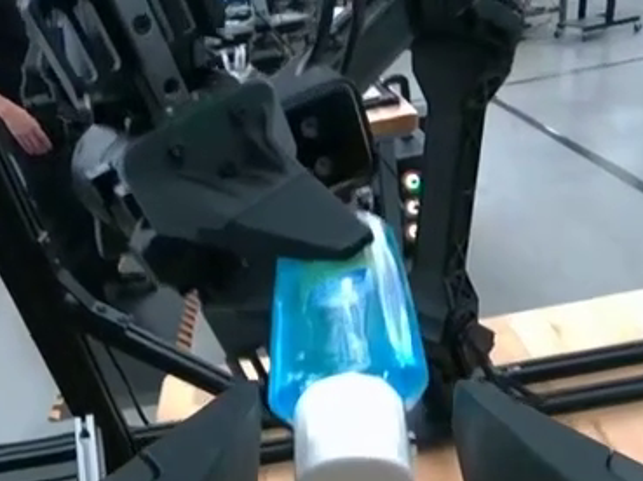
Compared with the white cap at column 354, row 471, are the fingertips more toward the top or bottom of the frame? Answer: top
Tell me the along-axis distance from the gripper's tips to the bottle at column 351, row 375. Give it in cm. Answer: 0.7
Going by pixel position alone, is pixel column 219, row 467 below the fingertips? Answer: yes
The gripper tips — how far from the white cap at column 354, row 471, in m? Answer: 0.016
